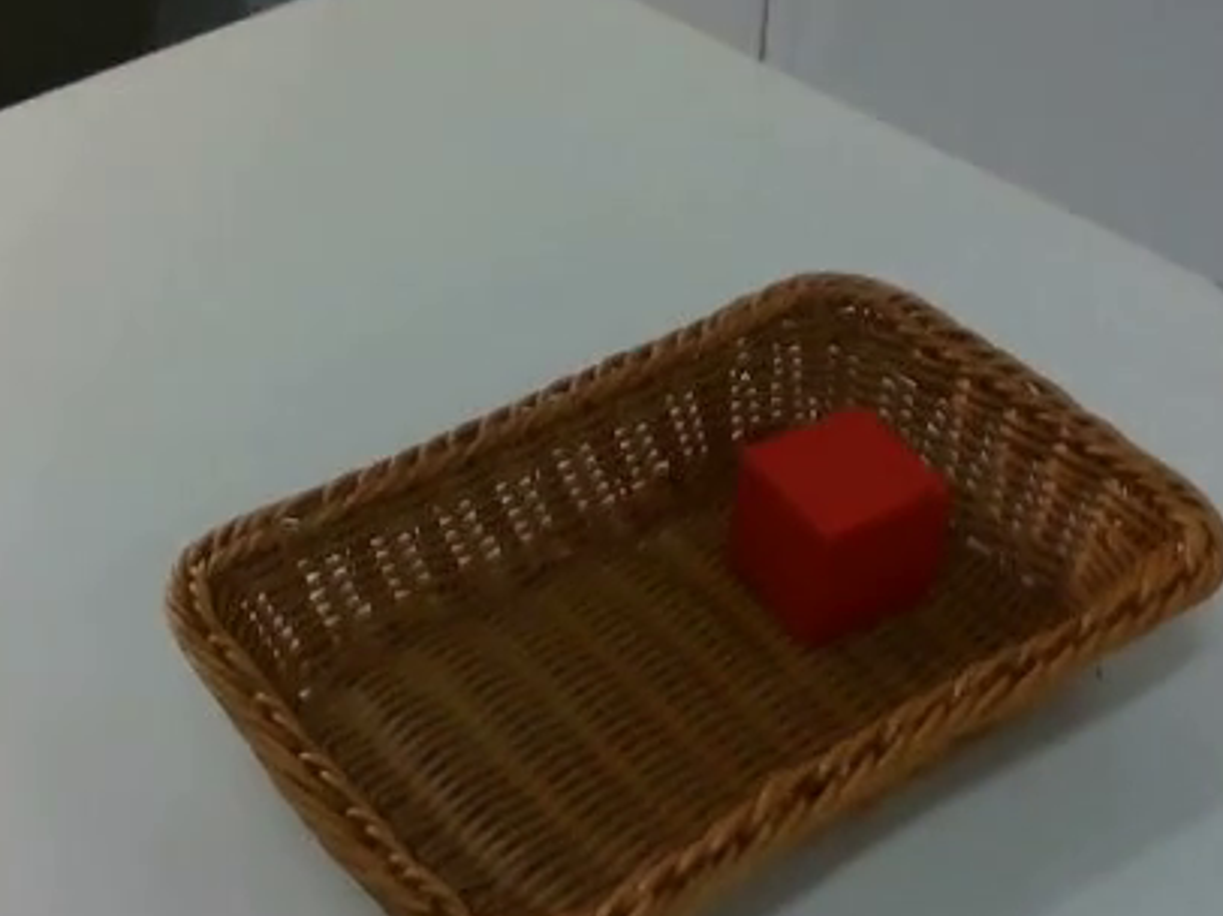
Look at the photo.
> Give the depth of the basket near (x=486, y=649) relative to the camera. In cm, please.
Depth: 60.4 cm.
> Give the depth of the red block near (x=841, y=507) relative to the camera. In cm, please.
Depth: 57.0 cm.
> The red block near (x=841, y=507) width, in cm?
I'd put it at 7.5 cm.
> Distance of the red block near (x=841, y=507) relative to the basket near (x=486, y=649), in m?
Roughly 0.124 m in a straight line.
